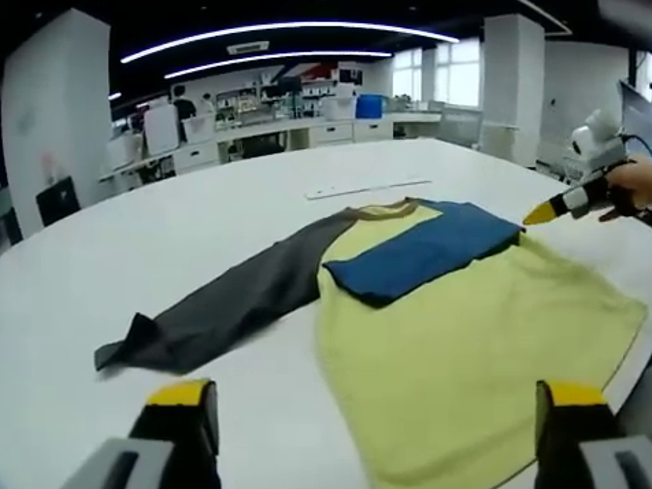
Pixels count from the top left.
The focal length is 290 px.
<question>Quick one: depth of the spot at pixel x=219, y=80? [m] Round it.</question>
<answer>Its depth is about 5.78 metres.</answer>
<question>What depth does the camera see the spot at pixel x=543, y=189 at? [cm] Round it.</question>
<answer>59 centimetres from the camera.</answer>
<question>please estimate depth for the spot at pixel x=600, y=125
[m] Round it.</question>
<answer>About 0.21 metres from the camera.</answer>
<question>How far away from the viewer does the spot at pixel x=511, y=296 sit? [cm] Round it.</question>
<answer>The depth is 26 centimetres.</answer>
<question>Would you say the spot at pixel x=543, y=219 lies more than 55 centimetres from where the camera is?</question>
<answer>No</answer>
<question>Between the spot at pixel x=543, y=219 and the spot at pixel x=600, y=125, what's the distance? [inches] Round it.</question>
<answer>approx 6 inches</answer>
